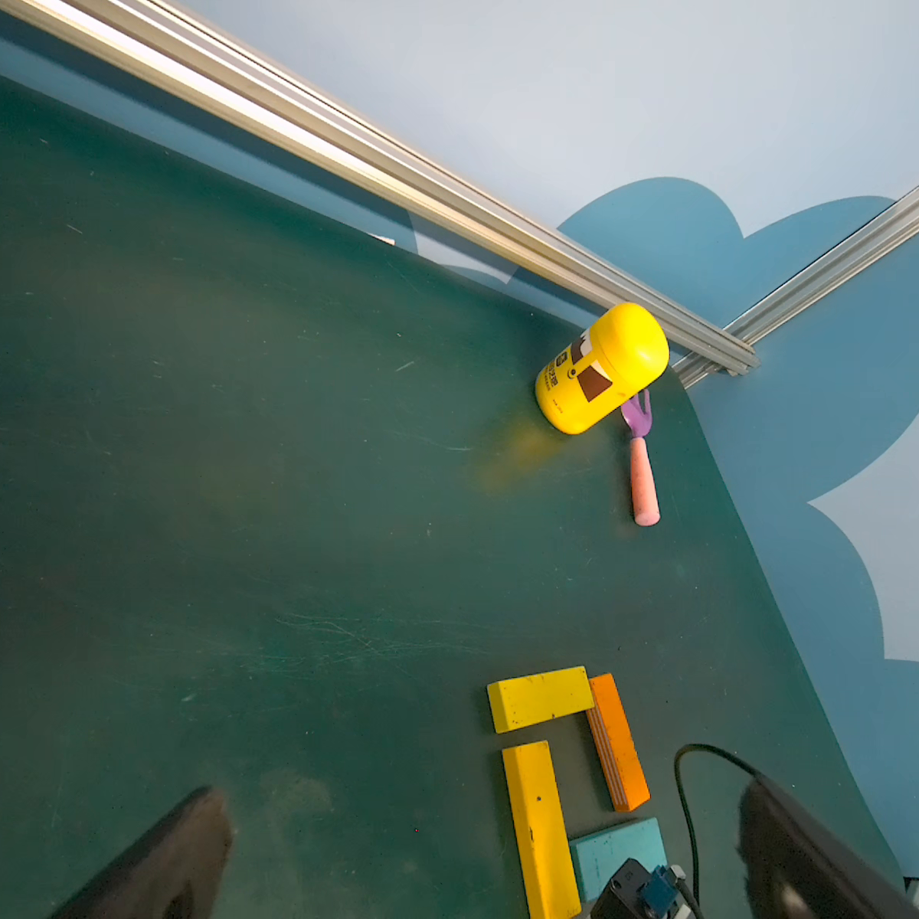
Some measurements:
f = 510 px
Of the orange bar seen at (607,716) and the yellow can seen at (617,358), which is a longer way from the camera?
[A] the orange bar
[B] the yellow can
[B] the yellow can
